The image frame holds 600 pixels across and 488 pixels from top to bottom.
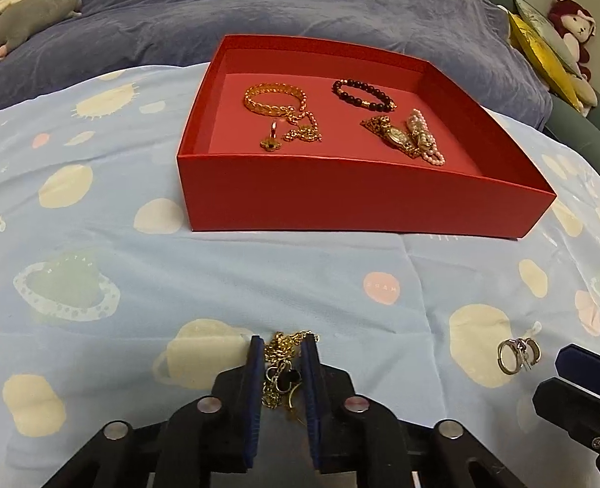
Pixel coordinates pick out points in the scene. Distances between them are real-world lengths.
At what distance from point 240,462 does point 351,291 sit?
0.334ft

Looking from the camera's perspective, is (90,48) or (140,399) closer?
(140,399)

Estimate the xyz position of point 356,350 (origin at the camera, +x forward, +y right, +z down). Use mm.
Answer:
(128, 25, 47)

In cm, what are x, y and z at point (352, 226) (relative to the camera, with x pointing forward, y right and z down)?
(16.8, 2.9, -1.0)

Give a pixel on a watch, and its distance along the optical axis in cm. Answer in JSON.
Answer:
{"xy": [397, 136], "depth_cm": 23.8}

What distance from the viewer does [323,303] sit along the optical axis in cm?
14.1

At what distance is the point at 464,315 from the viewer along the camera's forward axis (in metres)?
0.149

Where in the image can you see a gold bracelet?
(276,99)

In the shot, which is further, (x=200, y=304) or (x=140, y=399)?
(x=200, y=304)

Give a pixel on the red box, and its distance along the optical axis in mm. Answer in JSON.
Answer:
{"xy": [363, 205], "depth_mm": 156}

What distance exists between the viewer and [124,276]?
133 millimetres

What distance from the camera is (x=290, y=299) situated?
0.140 m

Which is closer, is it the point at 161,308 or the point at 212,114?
the point at 161,308

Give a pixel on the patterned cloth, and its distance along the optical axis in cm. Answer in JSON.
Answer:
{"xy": [86, 245], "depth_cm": 13.9}

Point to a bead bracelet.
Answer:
(363, 94)

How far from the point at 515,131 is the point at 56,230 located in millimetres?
557

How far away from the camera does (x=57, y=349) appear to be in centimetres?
10.2

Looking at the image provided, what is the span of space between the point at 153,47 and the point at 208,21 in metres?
0.149

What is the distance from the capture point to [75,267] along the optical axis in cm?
13.0

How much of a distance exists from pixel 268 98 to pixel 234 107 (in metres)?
0.038

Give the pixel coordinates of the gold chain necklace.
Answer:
(284, 369)

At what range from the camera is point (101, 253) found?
0.452ft

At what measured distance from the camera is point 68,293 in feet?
0.393
